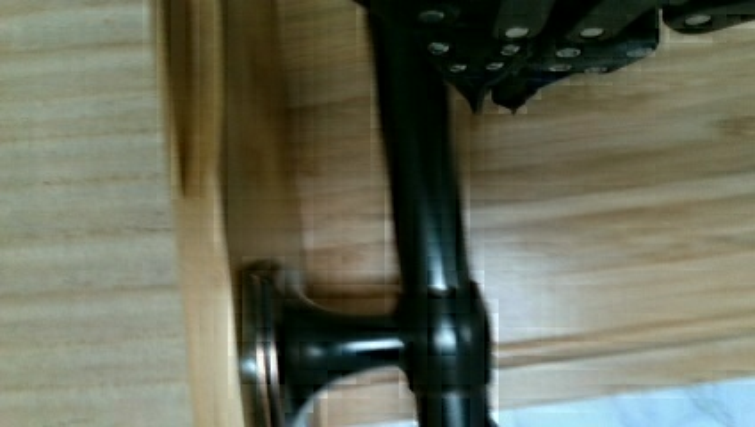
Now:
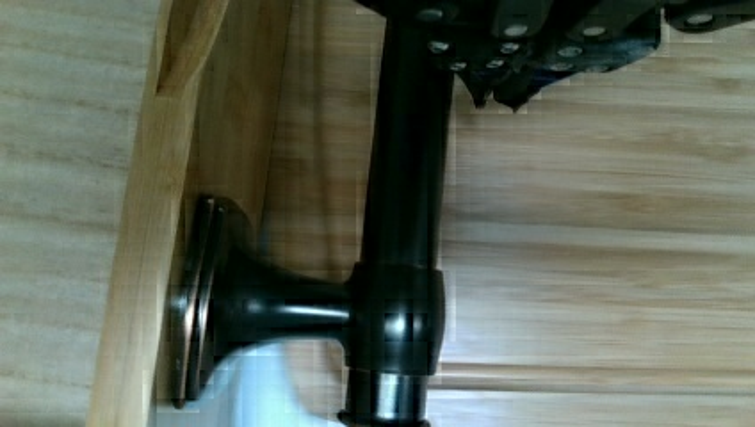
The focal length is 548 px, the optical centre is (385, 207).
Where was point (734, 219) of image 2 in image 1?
[648, 171]
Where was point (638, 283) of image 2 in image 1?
[558, 252]
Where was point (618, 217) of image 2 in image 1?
[531, 192]
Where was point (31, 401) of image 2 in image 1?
out of view
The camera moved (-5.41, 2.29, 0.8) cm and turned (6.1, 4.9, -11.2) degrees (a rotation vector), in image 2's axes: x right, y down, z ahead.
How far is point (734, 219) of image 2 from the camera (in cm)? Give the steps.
In image 1: (648, 171)
Lens distortion: small
With the camera's turn undone = (648, 171) rotated by (-6.1, -4.9, 11.2) degrees = (590, 275)
Disparity in x = 590 - 734 = -144 px
Pixels from centre = 590 - 385 = 205 px
Depth = (focal length · move right - pixels from centre · move ahead) / disparity = (548 · (-5.41) - 205 · 0.8) / (-144) = (-2964.68 - 164) / (-144) = -3128.68 / (-144) = 21.7 cm
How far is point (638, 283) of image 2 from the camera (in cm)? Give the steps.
In image 1: (558, 252)
Lens distortion: small
With the camera's turn undone = (558, 252) rotated by (-6.1, -4.9, 11.2) degrees = (493, 338)
Disparity in x = 493 - 638 = -145 px
Pixels from centre = 493 - 385 = 108 px
Depth = (focal length · move right - pixels from centre · move ahead) / disparity = (548 · (-5.41) - 108 · 0.8) / (-145) = (-2964.68 - 86.4) / (-145) = -3051.08 / (-145) = 21.0 cm
